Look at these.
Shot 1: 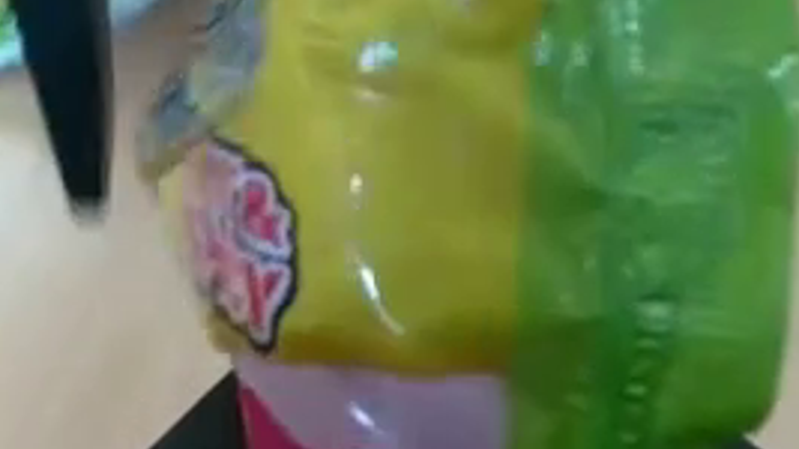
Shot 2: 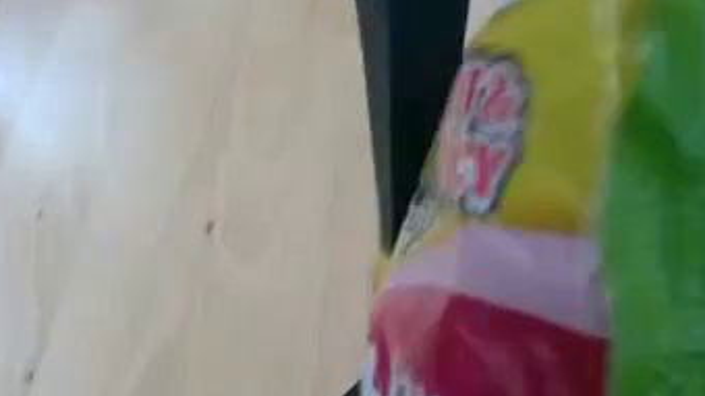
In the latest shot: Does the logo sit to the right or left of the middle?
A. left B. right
B

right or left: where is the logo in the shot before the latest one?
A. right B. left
B

